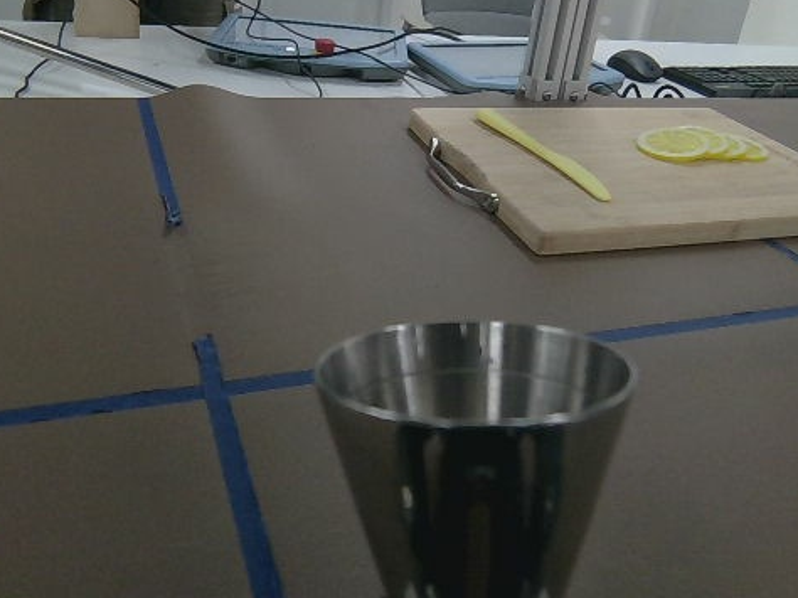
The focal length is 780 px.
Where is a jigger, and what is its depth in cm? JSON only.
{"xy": [473, 467], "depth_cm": 16.2}
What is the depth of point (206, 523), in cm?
27.7
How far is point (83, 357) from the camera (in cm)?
35.0
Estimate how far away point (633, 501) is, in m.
0.311
